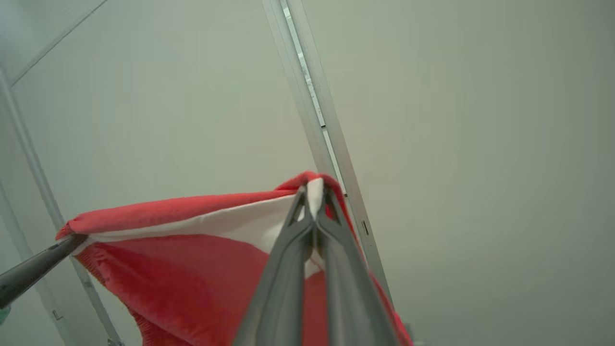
Q: Estimate how far the metal frame post seen at 312,120 lies from the surface at 547,105 in the physical scene. Round it.
A: 45 centimetres
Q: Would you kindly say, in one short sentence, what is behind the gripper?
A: A pale, paneled wall is behind the gripper.
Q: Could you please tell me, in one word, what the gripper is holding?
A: Cloth
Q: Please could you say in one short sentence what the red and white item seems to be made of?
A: It seems to be made of soft fabric.
Q: Quick sanity check: the surface at 443,83 more than 70 centimetres out from the camera?
A: no
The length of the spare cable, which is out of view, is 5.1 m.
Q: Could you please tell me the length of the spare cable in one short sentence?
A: The spare cable is 5.1 m long.
